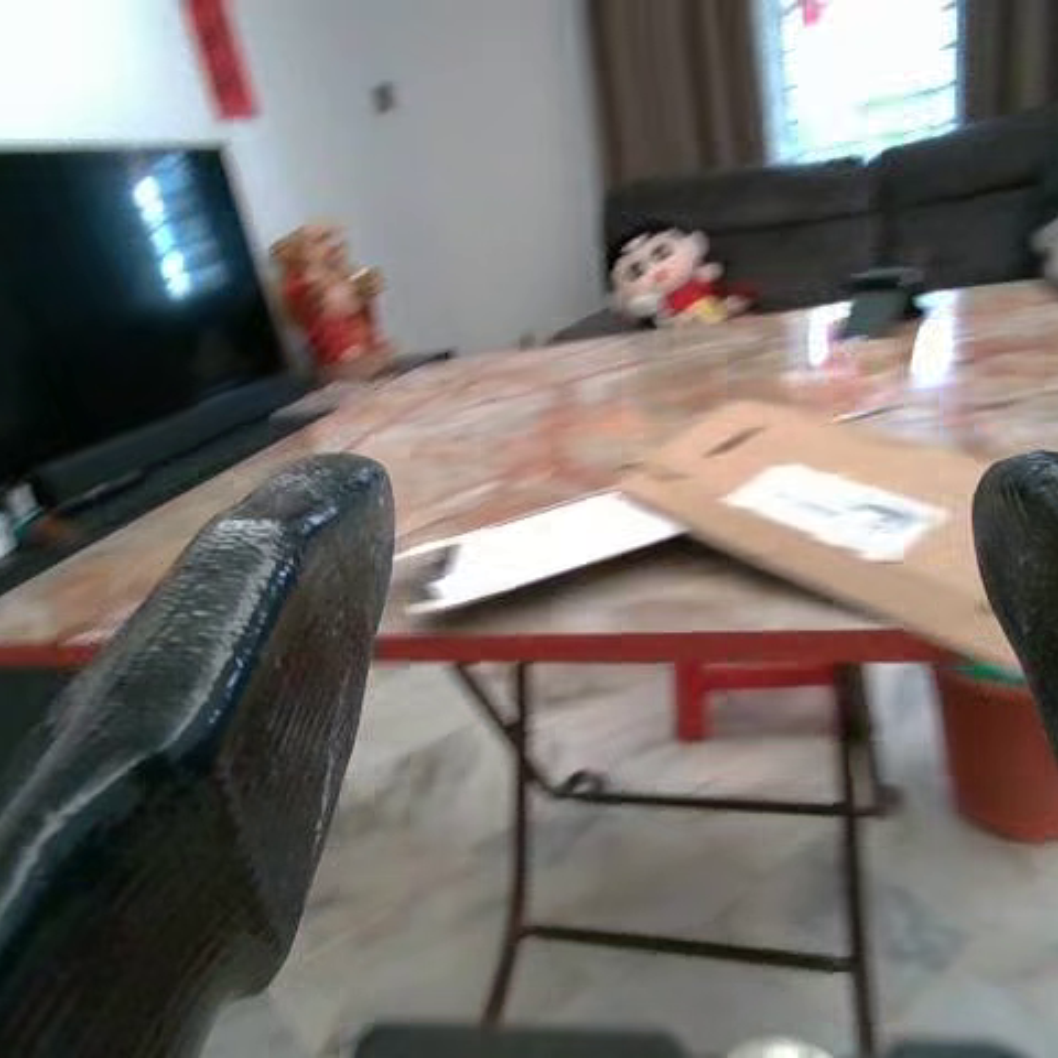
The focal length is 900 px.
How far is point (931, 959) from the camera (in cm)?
103.1
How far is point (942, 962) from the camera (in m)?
1.024
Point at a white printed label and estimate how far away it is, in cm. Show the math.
Position in the image: (851, 516)
Edge pixels: (747, 481), (921, 539)
Size in pixels = √((921 − 747)² + (539 − 481)²) = 183 px
Actual size ≈ 10.2 cm
Depth = focal length × actual size ÷ size in pixels = 900 × 10.2 ÷ 183 = 50.2 cm
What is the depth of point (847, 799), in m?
0.889
